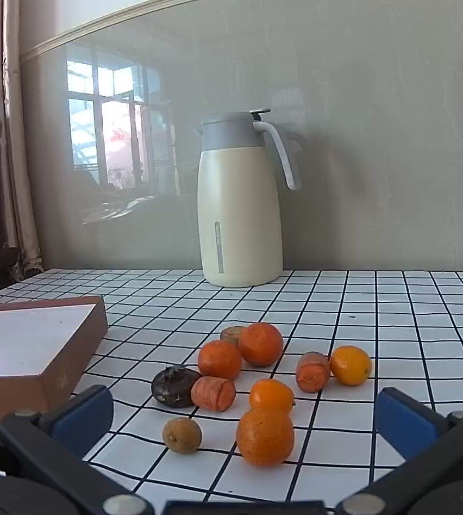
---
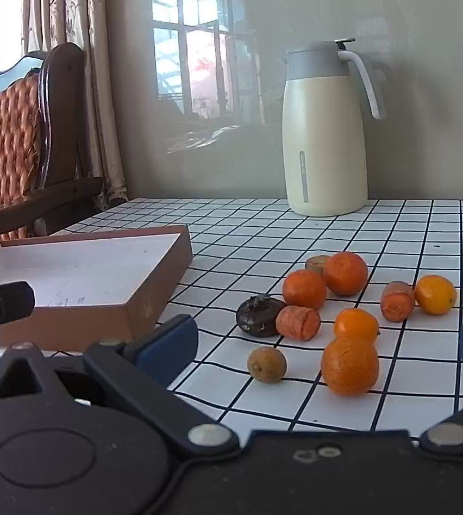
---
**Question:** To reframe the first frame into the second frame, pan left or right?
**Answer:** left

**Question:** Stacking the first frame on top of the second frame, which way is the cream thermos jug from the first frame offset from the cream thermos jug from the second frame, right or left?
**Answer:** left

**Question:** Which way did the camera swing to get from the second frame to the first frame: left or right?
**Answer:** right

